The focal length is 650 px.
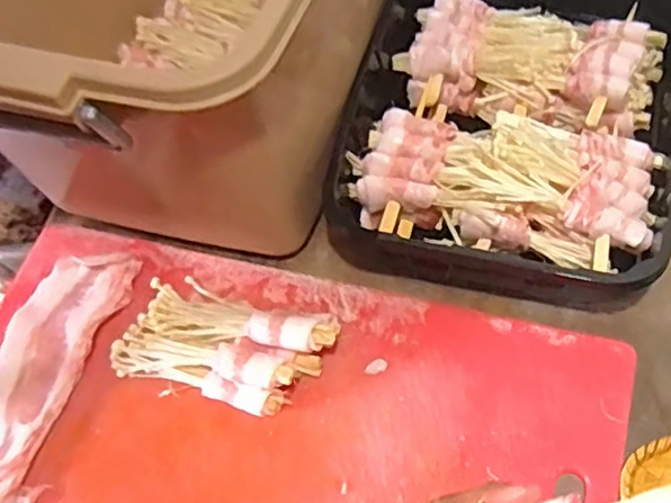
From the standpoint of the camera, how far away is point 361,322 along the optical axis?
45.6 cm

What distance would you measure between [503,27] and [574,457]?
13.63 inches

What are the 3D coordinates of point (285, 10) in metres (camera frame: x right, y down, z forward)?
(-0.019, -0.116, 0.361)

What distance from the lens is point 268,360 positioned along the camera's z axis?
1.375 ft

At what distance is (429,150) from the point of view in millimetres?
475

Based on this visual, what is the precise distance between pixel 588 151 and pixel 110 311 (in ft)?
1.160

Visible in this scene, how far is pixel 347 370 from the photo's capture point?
44.0 cm

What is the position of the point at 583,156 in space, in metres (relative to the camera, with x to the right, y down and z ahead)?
(0.178, -0.067, 0.450)

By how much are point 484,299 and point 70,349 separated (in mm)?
280

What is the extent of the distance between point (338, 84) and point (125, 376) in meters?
0.248

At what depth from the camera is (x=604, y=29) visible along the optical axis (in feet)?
1.689

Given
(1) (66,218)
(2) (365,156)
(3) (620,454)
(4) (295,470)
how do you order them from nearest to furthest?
(3) (620,454)
(4) (295,470)
(2) (365,156)
(1) (66,218)

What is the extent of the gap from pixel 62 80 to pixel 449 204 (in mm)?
230

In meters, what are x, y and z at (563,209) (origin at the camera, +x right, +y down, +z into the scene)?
(0.156, -0.028, 0.426)

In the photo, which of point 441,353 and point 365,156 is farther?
point 365,156

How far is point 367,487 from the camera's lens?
39.6 cm

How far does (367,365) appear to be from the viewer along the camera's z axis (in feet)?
1.440

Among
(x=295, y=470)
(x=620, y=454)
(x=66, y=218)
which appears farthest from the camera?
(x=66, y=218)

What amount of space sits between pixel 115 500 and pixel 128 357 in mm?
93

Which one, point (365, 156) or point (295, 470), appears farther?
point (365, 156)

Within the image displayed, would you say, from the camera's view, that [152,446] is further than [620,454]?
Yes

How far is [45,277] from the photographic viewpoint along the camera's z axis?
518 millimetres

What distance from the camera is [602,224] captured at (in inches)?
16.53
